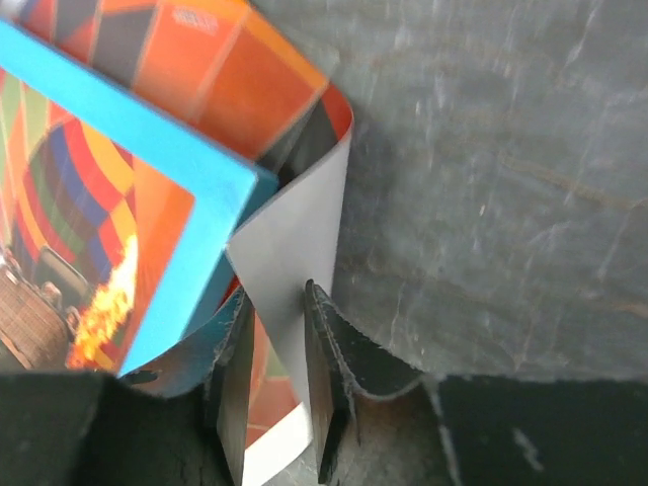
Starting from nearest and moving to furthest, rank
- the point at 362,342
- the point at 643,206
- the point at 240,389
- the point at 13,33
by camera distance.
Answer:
the point at 362,342, the point at 240,389, the point at 643,206, the point at 13,33

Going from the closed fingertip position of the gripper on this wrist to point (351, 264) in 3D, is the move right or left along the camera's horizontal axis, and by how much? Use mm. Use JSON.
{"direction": "right", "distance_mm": 27}

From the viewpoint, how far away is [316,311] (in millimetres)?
118

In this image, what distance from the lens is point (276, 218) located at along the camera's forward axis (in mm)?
145

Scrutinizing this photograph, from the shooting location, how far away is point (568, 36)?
15.7 centimetres

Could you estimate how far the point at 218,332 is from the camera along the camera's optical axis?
3.86 inches

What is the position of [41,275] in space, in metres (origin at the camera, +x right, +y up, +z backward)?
(-0.161, -0.019, -0.234)

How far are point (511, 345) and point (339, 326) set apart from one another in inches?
3.53

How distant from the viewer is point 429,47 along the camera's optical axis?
17.1 centimetres

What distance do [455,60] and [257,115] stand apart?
83mm

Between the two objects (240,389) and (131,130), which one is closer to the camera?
(240,389)

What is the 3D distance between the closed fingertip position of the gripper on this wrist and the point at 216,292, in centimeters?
3.9

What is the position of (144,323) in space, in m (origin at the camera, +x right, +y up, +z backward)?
(-0.076, -0.034, -0.178)

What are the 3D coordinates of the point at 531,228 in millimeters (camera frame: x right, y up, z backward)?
(73, 5, -162)

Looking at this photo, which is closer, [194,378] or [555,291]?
[194,378]

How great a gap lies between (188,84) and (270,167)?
60 mm

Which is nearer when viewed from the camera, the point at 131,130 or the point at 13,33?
the point at 131,130

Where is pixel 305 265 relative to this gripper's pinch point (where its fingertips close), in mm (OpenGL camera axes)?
(9, 9, -8)

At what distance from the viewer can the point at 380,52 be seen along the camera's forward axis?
17.7cm

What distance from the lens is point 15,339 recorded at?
0.242 meters

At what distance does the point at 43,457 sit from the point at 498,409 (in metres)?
0.033

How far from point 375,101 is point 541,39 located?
6.0 cm

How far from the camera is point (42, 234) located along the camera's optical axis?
232mm

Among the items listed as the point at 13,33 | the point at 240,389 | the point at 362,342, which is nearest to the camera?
the point at 362,342

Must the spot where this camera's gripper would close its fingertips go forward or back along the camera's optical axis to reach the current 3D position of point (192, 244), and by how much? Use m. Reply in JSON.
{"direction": "forward", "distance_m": 0.020}

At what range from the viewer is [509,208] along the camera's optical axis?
16.4 centimetres

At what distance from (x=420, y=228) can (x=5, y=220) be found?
0.236m
